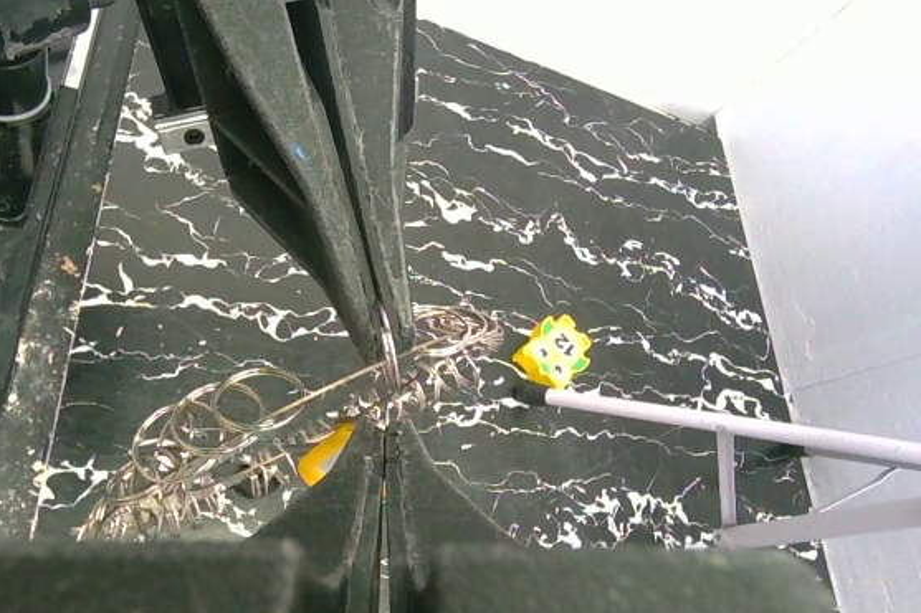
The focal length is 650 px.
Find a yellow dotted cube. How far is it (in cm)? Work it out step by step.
Pixel: (551, 357)
Opposite edges: (532, 330), (574, 372)
Size in pixels = sqrt((574 - 532)**2 + (372 - 330)**2) = 59 px
Actual size ~ 5.1 cm
Distance = focal length * actual size / size in pixels = 650 * 5.1 / 59 = 56.2 cm
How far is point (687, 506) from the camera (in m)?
0.586
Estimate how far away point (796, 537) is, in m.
0.486
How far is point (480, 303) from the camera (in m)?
0.569
